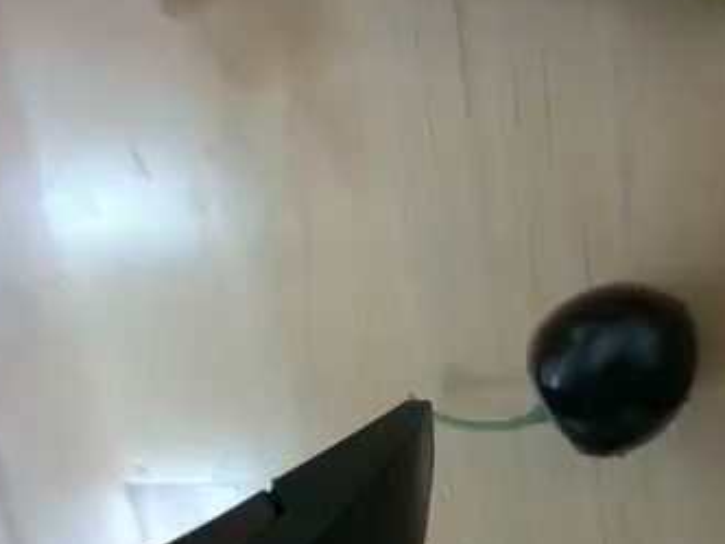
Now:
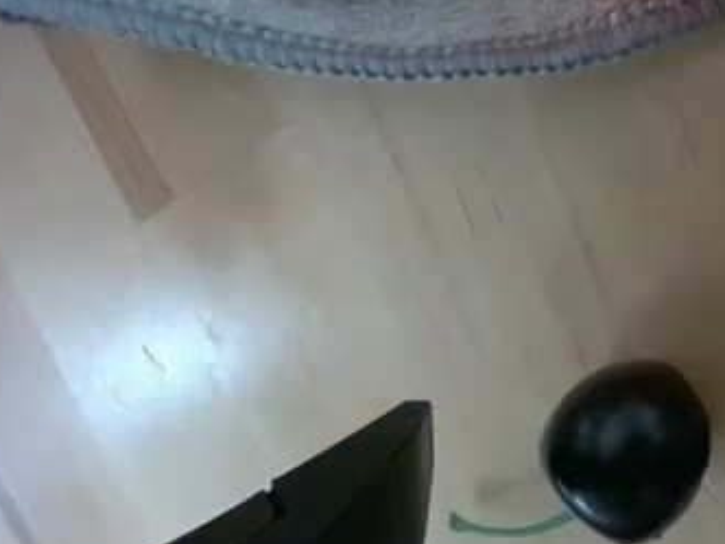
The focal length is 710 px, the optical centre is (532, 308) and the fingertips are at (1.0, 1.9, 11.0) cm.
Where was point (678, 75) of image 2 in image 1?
out of view
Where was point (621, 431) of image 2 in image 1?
[614, 348]
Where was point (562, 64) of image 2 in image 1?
out of view
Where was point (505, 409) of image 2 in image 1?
[494, 305]
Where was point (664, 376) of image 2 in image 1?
[669, 305]
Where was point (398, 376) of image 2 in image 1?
[394, 254]
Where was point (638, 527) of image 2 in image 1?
[609, 440]
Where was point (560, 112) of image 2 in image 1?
[645, 25]
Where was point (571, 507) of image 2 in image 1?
[546, 411]
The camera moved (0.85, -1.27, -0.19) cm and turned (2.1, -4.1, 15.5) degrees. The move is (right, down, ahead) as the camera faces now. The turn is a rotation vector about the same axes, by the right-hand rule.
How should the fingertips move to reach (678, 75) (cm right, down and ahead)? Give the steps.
Match in image 1: out of view, so can't triangulate
Estimated depth ~ 10.4 cm
Right of the camera = (x - centre x) * depth / focal length = (678 - 532) * 10.4 / 710 = 2.1 cm
Down from the camera = (y - centre y) * depth / focal length = (75 - 308) * 10.4 / 710 = -3.4 cm
Offset = (right, down, depth) - fingertips = (2.1, -3.4, 10.4) - (1.0, 1.9, 11.0) = (1.1, -5.3, -0.6) cm
Would the fingertips close on that exact spot? no
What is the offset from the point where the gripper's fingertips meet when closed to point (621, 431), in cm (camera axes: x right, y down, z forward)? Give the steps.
Match in image 1: (614, 348)
Lens distortion: small
Corrected for the turn = (614, 348) rotated by (-2.1, 4.1, -15.5) degrees = (677, 344)
Parallax in y = 344 - 431 = -87 px
Pixels from centre = 344 - 308 = 36 px
Depth = (focal length * move down - pixels from centre * move ahead) / parallax = (710 * (-1.27) - 36 * (-0.19)) / (-87) = (-901.7 - (-6.84)) / (-87) = -894.86 / (-87) = 10.3 cm
Right of the camera = (x - centre x) * depth / focal length = (621 - 532) * 10.3 / 710 = 1.3 cm
Down from the camera = (y - centre y) * depth / focal length = (431 - 308) * 10.3 / 710 = 1.8 cm
Offset = (right, down, depth) - fingertips = (1.3, 1.8, 10.3) - (1.0, 1.9, 11.0) = (0.3, -0.1, -0.7) cm
Would the fingertips close on that exact spot? yes
